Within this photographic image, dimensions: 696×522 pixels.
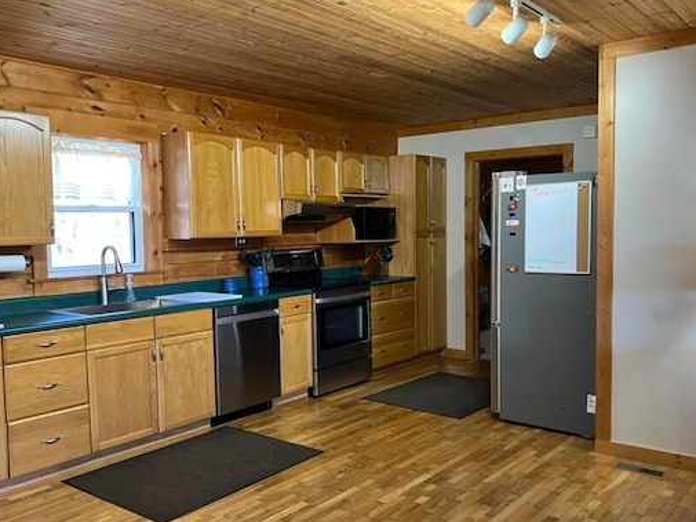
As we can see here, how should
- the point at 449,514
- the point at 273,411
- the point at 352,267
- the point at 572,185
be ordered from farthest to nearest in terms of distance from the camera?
the point at 352,267 → the point at 273,411 → the point at 572,185 → the point at 449,514

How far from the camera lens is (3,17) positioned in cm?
310

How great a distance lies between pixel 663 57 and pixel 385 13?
1587 millimetres

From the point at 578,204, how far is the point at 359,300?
7.23 feet

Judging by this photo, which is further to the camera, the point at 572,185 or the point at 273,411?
the point at 273,411

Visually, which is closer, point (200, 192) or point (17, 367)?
point (17, 367)

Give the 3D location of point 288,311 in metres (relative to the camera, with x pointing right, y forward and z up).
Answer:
(-0.45, 4.98, -0.39)

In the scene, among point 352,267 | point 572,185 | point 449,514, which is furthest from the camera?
point 352,267

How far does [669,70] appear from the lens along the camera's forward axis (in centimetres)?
352

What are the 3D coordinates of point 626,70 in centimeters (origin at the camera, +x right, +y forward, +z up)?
(156, 365, 106)

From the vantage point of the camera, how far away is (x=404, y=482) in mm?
3462

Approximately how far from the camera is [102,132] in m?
4.34

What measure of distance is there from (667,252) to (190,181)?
305cm

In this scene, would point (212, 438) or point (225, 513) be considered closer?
point (225, 513)

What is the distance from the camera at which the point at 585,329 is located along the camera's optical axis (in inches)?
160

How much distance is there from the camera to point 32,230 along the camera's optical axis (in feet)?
12.2

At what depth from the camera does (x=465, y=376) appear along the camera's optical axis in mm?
5837

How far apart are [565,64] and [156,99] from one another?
2.80 metres

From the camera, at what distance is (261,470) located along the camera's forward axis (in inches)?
144

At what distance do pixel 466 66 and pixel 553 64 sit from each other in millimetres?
555

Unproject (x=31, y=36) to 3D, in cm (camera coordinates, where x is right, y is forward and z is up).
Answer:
(-164, 342, 116)

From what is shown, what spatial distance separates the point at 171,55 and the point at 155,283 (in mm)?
1652

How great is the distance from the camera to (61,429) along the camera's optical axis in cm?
358
